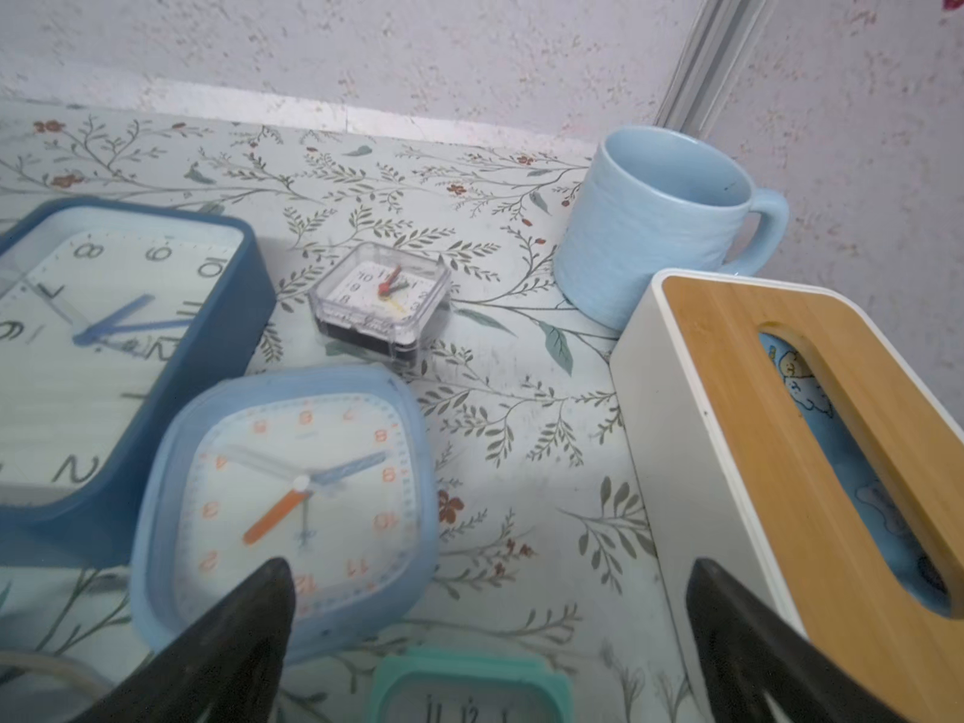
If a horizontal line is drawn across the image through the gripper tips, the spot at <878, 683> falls below it.
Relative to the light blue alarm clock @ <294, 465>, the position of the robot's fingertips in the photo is lower.
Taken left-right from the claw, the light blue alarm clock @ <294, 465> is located 75 mm to the left.
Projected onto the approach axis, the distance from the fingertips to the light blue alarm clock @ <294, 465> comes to 55 mm.
